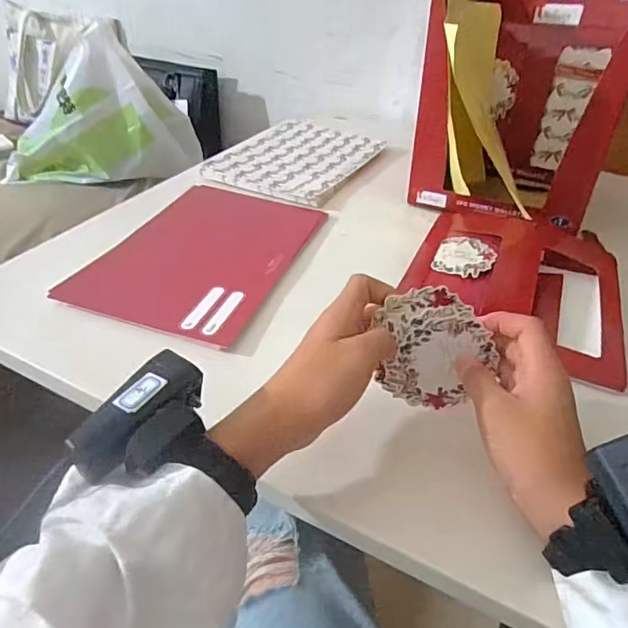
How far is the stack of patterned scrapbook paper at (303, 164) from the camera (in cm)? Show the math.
Opposite edges: (200, 175), (384, 143)
Actual span ~ 27.2 cm
Span in the image = sqrt((384 - 200)**2 + (175 - 143)**2) = 187 px
Focal length ~ 490 px
Distance from the camera = focal length * actual span / span in the image = 490 * 27.2 / 187 = 71.3 cm
